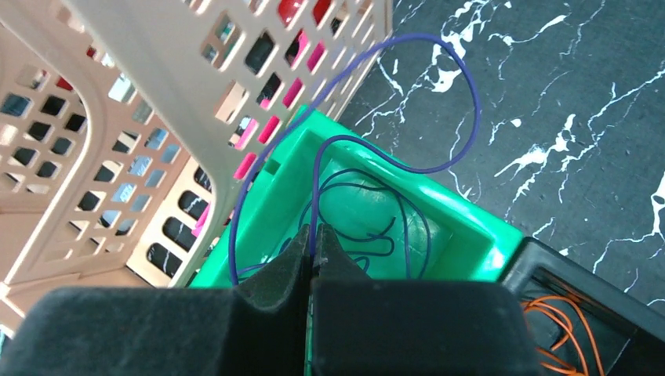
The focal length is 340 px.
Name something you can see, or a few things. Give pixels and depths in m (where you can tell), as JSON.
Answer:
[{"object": "black bin", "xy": [549, 266], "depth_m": 0.146}, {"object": "green bin", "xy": [470, 225], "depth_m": 0.154}, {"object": "marbled table", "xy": [565, 94], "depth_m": 0.224}, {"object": "thin dark blue cable", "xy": [315, 206]}]

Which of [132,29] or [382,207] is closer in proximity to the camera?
[132,29]

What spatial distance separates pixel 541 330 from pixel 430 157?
131 mm

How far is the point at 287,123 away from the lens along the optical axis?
17.2 centimetres

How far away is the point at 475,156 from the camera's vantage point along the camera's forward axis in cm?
23.0

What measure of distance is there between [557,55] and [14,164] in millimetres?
376

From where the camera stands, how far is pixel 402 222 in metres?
0.231

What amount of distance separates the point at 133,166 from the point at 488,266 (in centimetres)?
22.1

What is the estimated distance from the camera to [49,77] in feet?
0.710

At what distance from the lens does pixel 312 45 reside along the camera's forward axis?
0.150 m

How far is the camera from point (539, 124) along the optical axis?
225mm

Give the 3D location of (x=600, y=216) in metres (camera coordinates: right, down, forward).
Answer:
(0.171, 0.016, 0.216)

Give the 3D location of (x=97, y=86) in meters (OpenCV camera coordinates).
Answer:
(-0.112, -0.050, 0.160)

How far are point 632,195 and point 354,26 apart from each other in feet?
0.667

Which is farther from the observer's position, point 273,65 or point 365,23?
point 365,23

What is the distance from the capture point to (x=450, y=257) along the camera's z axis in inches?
8.00

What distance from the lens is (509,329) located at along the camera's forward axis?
3.1cm

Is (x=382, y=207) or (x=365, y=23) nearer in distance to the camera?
(x=365, y=23)
